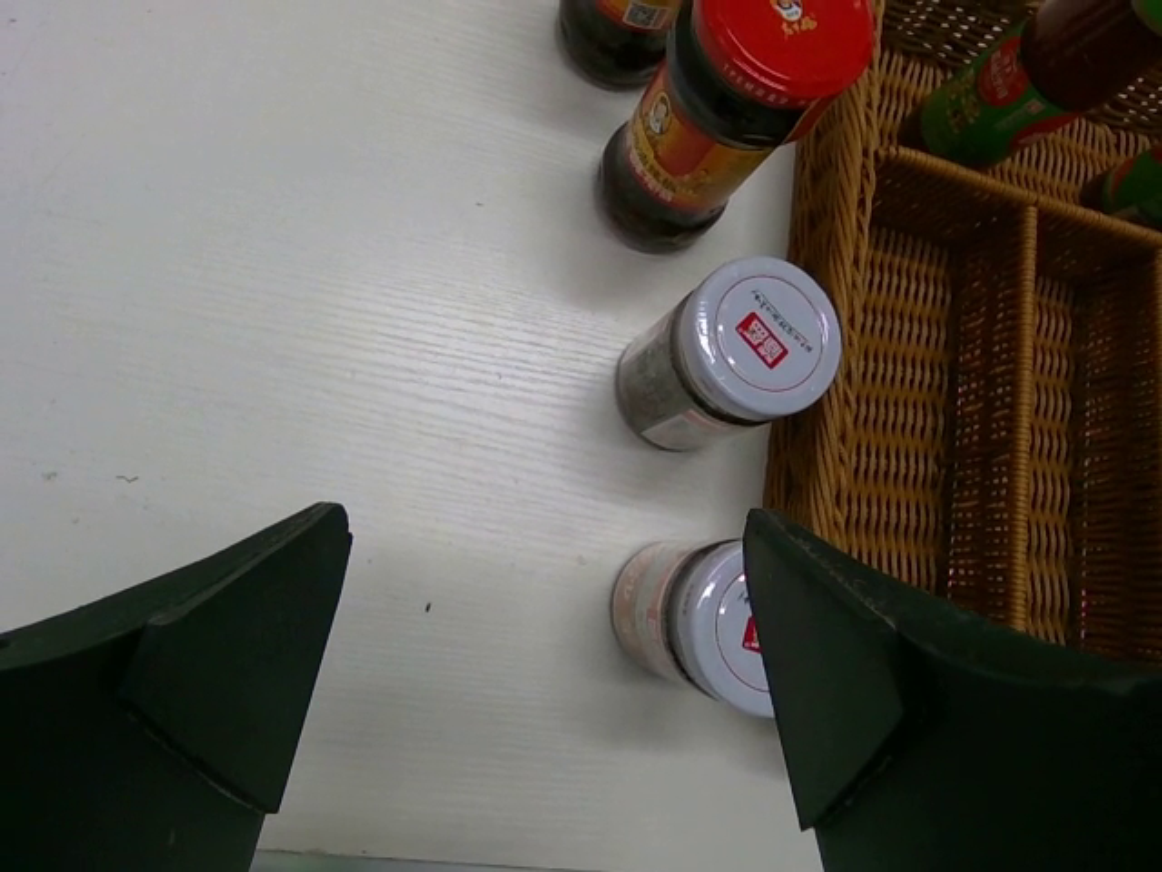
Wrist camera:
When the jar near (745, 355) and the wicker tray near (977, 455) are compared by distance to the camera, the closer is the jar.
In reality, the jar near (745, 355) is 5 centimeters wide.
